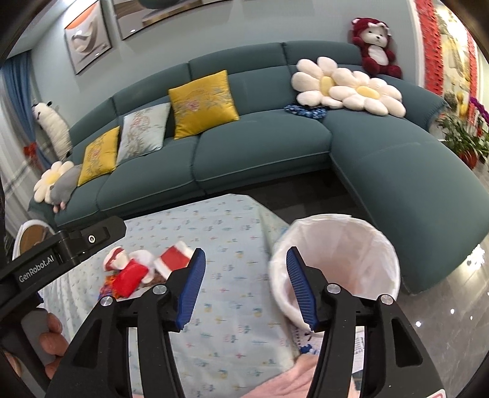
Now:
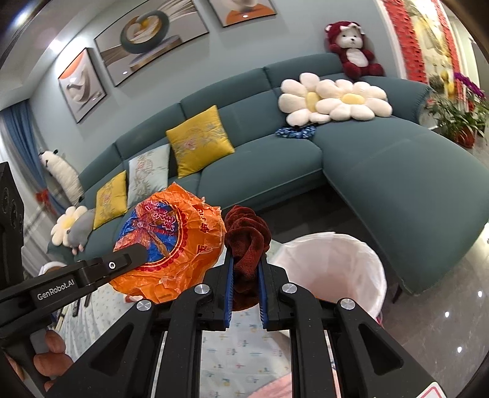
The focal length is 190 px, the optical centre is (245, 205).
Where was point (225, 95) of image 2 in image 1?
[238, 62]
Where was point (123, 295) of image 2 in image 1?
[102, 261]
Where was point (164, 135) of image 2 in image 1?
[166, 93]
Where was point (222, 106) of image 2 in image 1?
[233, 72]
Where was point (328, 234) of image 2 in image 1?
[343, 217]
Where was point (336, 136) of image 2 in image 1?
[348, 123]
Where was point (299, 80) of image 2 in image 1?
[316, 62]
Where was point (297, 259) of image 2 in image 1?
[307, 238]
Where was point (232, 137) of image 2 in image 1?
[238, 105]
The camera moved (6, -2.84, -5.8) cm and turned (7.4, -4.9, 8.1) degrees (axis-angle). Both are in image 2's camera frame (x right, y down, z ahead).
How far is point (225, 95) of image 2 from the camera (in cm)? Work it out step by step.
In image 1: (238, 62)
Lens distortion: too large to triangulate
Depth by eye ≈ 127.7 cm
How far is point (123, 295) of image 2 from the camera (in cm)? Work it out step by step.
In image 1: (102, 261)
Lens distortion: too large to triangulate
Depth by eye ≈ 52.9 cm
